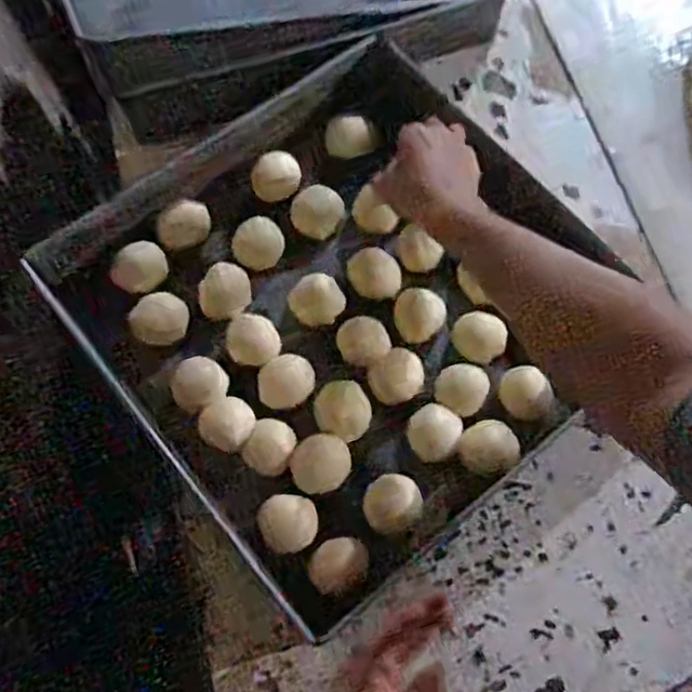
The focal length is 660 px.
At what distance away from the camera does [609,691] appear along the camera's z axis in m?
0.479

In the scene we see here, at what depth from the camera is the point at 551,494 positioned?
21.42 inches

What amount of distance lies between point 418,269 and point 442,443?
0.165 metres

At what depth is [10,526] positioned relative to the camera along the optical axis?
2.887 ft

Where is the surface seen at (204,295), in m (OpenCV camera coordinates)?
(-0.124, -0.044, 0.604)

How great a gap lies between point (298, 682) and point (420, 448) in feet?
0.679

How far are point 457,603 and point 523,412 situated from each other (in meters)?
0.172

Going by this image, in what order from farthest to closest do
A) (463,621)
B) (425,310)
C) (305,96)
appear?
(305,96)
(425,310)
(463,621)

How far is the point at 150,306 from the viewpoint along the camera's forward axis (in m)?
0.611

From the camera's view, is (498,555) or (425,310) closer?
(498,555)

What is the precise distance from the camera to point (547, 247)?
0.429m

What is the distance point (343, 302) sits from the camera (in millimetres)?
610

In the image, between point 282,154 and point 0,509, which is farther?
point 0,509

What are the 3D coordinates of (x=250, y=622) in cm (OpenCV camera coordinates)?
(-7.5, 22.0, 51.7)

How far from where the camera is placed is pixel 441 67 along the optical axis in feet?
2.355

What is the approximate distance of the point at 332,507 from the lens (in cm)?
54.9

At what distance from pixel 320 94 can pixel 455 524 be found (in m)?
0.429

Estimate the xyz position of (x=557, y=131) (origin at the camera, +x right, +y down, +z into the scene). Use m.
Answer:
(0.221, -0.222, 0.683)

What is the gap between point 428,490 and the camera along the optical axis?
1.773ft

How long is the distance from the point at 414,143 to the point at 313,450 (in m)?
0.263

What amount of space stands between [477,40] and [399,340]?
0.356 m

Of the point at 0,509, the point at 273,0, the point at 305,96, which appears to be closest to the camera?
the point at 305,96

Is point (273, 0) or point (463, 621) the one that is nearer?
point (463, 621)
